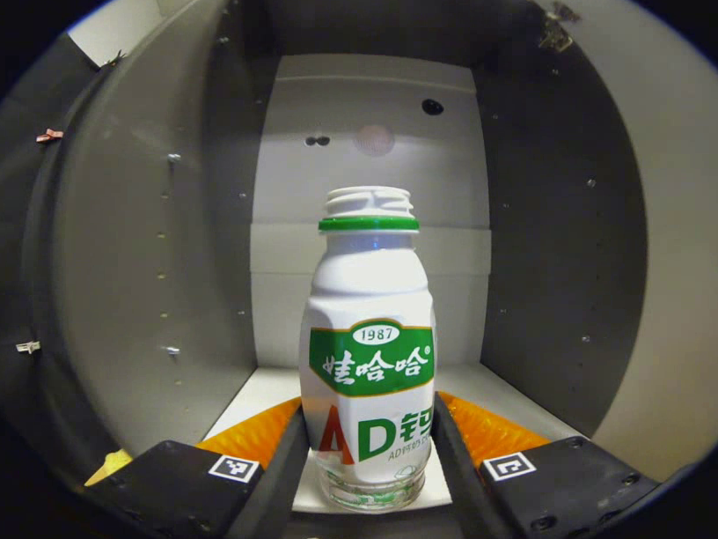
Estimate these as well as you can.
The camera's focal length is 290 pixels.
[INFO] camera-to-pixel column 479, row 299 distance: 40.6 cm
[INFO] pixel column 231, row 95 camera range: 23.9 cm
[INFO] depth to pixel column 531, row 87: 23.1 cm
